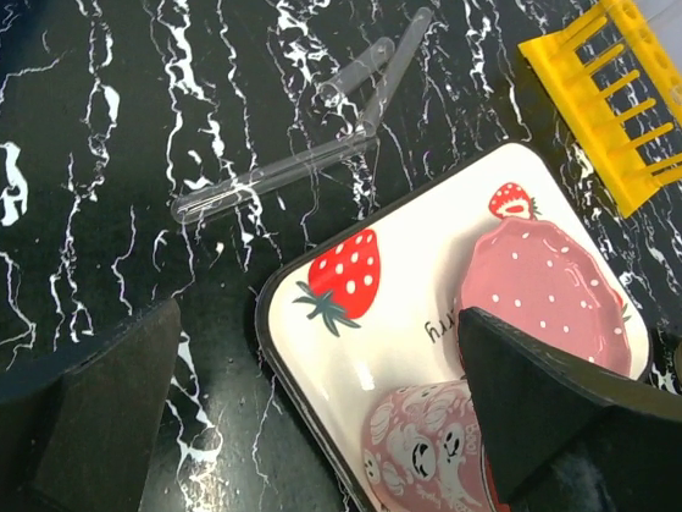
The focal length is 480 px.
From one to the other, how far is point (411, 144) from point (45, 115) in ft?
0.940

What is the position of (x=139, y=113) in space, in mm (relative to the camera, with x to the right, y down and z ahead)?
(-138, -98, 320)

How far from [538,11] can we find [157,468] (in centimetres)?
65.8

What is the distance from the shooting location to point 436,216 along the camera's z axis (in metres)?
0.410

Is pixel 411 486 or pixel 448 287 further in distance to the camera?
pixel 448 287

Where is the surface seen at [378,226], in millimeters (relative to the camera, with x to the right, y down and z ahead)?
(29, -23, 373)

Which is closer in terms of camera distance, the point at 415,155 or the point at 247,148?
the point at 247,148

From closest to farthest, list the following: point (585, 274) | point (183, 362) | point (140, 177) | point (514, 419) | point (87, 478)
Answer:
point (87, 478), point (514, 419), point (183, 362), point (140, 177), point (585, 274)

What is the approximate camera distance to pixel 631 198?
55.0 centimetres

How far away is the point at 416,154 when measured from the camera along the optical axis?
43.0 cm

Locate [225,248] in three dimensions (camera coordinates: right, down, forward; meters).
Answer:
(-0.079, -0.005, 0.320)

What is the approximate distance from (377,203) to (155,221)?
0.577 feet

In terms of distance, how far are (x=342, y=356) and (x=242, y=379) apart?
0.072 m

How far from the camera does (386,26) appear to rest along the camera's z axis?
465 mm

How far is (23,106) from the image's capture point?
0.940 feet

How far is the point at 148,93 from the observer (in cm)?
32.8

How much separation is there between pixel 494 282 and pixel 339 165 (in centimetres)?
16.5

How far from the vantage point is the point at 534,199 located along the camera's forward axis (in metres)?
0.482

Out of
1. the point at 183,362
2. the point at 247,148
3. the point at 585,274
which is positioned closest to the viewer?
the point at 183,362

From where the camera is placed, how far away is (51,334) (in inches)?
10.17

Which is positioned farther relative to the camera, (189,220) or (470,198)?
(470,198)

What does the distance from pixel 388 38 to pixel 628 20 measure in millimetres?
269

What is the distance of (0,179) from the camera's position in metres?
0.269
